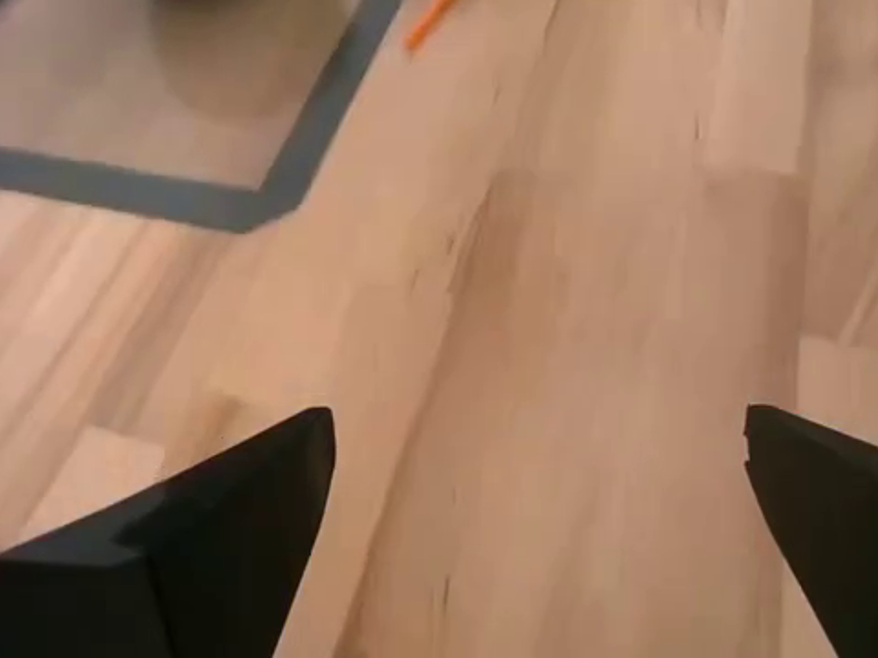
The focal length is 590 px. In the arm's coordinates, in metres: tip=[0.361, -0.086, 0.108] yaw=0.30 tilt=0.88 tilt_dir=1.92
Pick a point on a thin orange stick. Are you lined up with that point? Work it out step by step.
Thin orange stick: pixel (423, 33)
Spot straight below the gripper: (541, 554)
Error right in the image: about -0.057 m
Error up in the image: about 0.280 m
Image right, in the arm's axes = (cos(yaw), sin(yaw)) = (cos(0.30), sin(0.30)) = (0.955, 0.296)
Image up, in the arm's axes = (-sin(yaw), cos(yaw)) = (-0.296, 0.955)
Move = error right * image right + error up * image up = -0.057 * (0.955, 0.296) + 0.280 * (-0.296, 0.955) = (-0.137, 0.251) m
Goal = tip + move = (0.361, -0.086) + (-0.137, 0.251) = (0.224, 0.165) m
Distance to move = sqrt((-0.137)^2 + 0.251^2) = 0.286 m
Lined up (within 0.02 m)? 0.286 >= 0.02, so no
